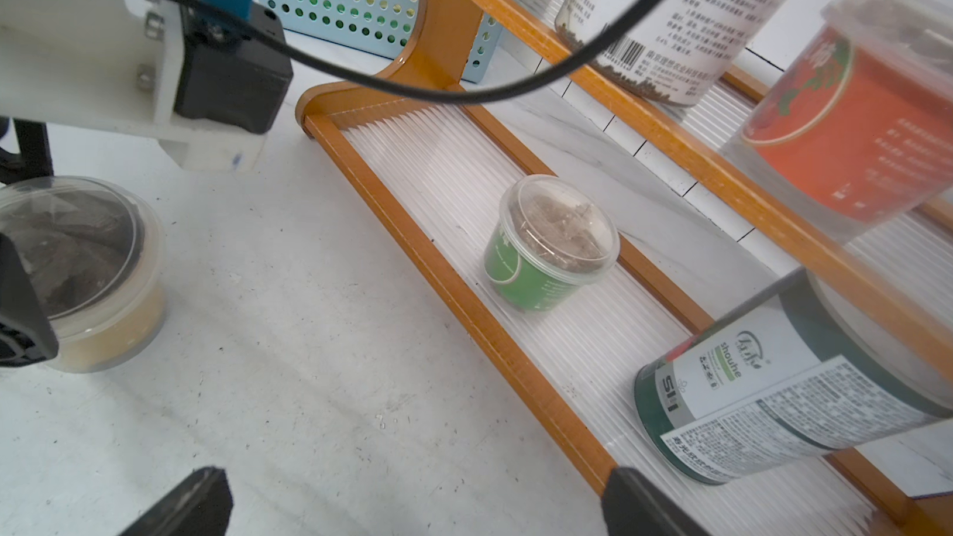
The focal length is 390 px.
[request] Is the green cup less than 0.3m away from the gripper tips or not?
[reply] yes
